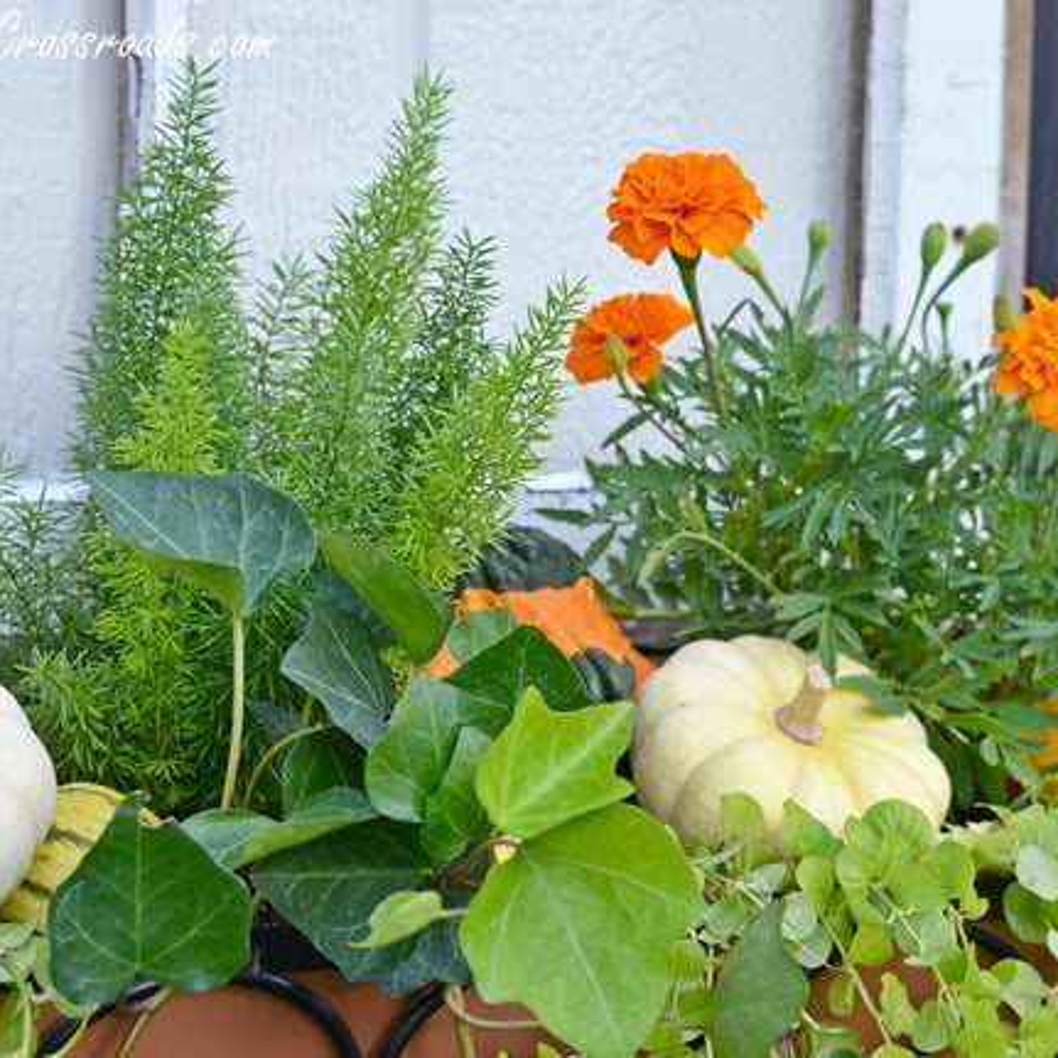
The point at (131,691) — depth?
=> 78.7 centimeters.
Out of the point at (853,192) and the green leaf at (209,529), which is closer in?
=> The green leaf at (209,529).
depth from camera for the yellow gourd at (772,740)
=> 80.7 centimeters.
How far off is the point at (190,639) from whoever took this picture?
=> 80.4 centimeters.
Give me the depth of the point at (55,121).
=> 94.2 centimeters.
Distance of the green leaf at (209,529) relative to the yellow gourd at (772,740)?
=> 18.7 centimeters.
